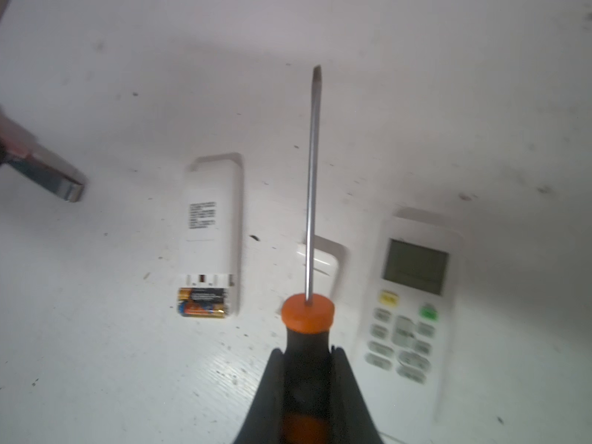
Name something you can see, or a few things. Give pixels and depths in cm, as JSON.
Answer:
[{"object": "orange-and-black screwdriver", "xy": [309, 311], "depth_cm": 8.4}, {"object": "white remote control", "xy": [211, 219], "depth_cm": 21.4}]

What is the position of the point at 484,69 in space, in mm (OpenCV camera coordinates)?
(144, -109, 182)

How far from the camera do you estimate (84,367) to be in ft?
0.82

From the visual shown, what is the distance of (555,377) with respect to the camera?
146 mm

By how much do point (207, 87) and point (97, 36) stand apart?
19.3 centimetres

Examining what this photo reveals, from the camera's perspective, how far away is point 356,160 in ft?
0.66

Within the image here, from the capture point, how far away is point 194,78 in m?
0.27

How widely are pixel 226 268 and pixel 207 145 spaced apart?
11.7 cm

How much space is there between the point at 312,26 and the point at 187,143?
16.0 centimetres

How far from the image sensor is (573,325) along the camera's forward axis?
0.15 meters

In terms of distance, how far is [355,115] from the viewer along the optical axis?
0.679 feet

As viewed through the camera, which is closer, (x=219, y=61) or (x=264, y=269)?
(x=264, y=269)

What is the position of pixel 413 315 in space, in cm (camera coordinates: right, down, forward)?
(7.7, 5.7, 16.0)

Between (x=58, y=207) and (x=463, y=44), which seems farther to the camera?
(x=58, y=207)

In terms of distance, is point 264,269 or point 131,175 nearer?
point 264,269

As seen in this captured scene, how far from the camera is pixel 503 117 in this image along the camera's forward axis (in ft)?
0.57

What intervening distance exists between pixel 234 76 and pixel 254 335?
22.8 cm

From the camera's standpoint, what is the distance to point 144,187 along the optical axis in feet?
0.86
